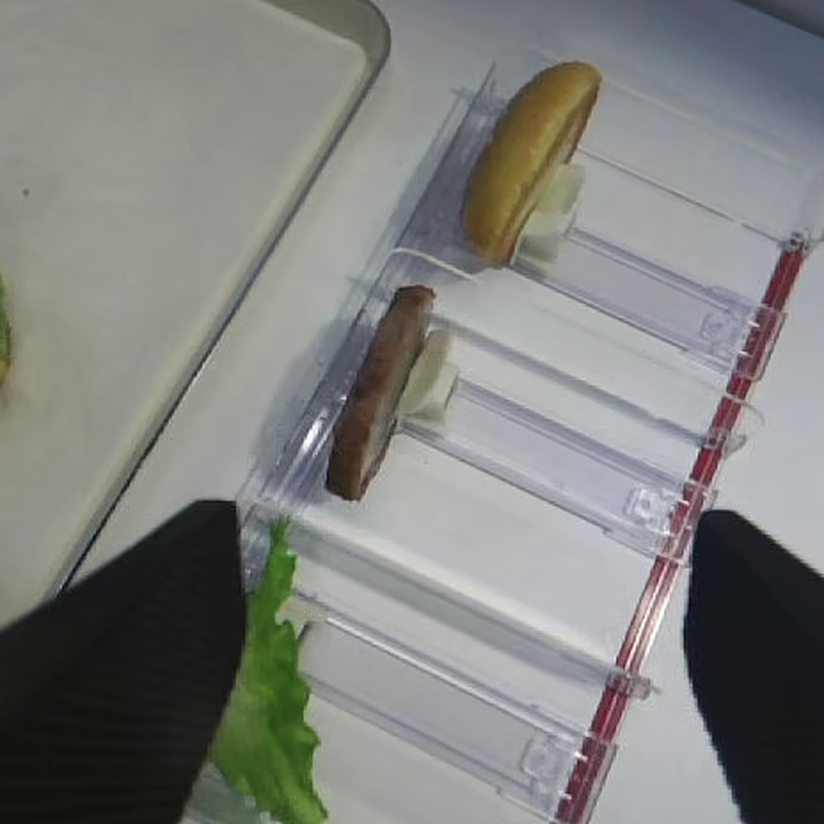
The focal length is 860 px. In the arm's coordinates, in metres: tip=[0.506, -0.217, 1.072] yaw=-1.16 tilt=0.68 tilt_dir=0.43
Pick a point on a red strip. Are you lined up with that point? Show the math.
Red strip: at (759, 345)
Going straight down, the gripper lands at: (477, 610)
Gap right in the picture ≈ 0.136 m
Gap up in the picture ≈ 0.125 m
Picture right, in the arm's axes = (cos(yaw), sin(yaw)) = (cos(-1.16), sin(-1.16)) = (0.399, -0.917)
Picture up, in the arm's axes = (-sin(yaw), cos(yaw)) = (0.917, 0.399)
Move = gap right × picture right + gap up × picture up = 0.136 × (0.399, -0.917) + 0.125 × (0.917, 0.399) = (0.169, -0.075) m
Goal = tip + move = (0.506, -0.217) + (0.169, -0.075) = (0.675, -0.292) m
Distance to move = √(0.169² + (-0.075)²) = 0.185 m
Lined up (within 0.02 m)? 0.185 ≥ 0.02, so no
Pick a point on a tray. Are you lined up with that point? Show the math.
Tray: at (126, 167)
Going straight down, the gripper lands at: (477, 610)
Gap right in the picture ≈ -0.172 m
Gap up in the picture ≈ 0.208 m
Picture right, in the arm's axes = (cos(yaw), sin(yaw)) = (cos(-1.16), sin(-1.16)) = (0.399, -0.917)
Picture up, in the arm's axes = (-sin(yaw), cos(yaw)) = (0.917, 0.399)
Move = gap right × picture right + gap up × picture up = -0.172 × (0.399, -0.917) + 0.208 × (0.917, 0.399) = (0.122, 0.241) m
Goal = tip + move = (0.506, -0.217) + (0.122, 0.241) = (0.628, 0.024) m
Distance to move = √(0.122² + 0.241²) = 0.270 m
Lined up (within 0.02 m)? 0.270 ≥ 0.02, so no
